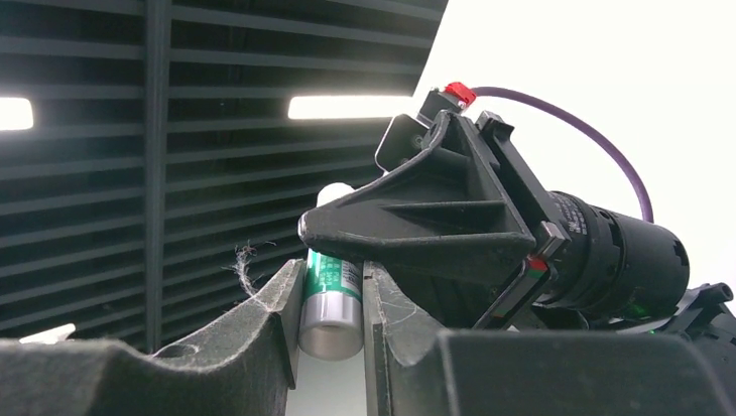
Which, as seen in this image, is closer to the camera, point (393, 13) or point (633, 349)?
point (633, 349)

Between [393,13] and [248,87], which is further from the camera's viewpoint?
[393,13]

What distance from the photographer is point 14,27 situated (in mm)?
1542

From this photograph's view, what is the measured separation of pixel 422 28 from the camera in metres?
2.615

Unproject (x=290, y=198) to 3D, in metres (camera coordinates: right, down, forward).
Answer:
(-0.539, -0.062, 3.030)

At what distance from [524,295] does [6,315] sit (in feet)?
10.022

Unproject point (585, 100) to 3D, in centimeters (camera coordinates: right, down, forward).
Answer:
(28.8, -14.3, 58.8)

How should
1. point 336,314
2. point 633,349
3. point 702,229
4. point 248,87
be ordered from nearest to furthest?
point 633,349, point 336,314, point 702,229, point 248,87

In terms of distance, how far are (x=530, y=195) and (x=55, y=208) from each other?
2563 millimetres

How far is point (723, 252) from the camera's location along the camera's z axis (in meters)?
0.504

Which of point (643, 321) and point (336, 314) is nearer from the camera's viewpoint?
point (336, 314)

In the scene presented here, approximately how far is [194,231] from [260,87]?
0.991 metres

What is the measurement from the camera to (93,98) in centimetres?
185.4

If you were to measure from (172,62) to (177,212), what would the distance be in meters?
0.893

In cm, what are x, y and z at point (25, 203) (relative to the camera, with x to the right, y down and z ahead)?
(-162.6, -1.9, 200.8)

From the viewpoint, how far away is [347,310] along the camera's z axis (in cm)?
12.8

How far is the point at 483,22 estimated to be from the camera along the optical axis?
2.235 ft

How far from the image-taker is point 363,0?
221.8 cm

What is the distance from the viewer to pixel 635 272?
0.214 meters

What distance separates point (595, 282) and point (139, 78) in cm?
214.7

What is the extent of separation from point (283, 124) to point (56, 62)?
3.552 ft

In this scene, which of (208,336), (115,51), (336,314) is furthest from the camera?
(115,51)

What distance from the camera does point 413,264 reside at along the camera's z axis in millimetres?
152
